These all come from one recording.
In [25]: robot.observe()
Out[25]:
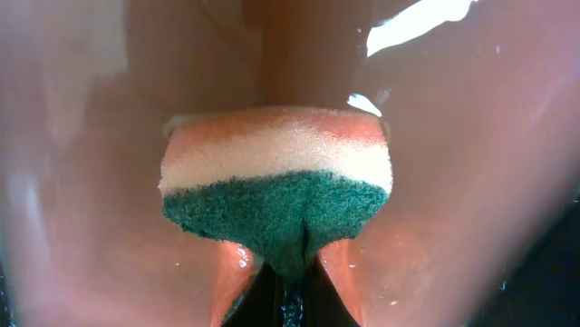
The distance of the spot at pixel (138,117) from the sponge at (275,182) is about 5 centimetres.
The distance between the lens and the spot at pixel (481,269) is 10 centimetres.
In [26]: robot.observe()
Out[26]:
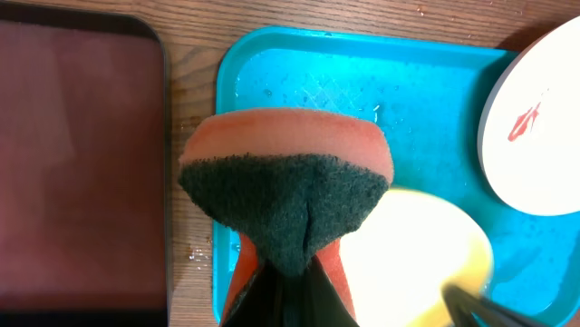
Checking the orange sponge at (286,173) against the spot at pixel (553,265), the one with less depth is the orange sponge at (286,173).
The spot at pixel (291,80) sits 26 centimetres from the camera.
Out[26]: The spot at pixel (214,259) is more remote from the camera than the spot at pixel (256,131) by 21 centimetres.
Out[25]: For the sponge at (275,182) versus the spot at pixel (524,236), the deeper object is the spot at pixel (524,236).
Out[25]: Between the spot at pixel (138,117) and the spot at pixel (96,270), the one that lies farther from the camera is the spot at pixel (96,270).
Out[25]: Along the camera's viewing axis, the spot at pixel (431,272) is 11 centimetres out.
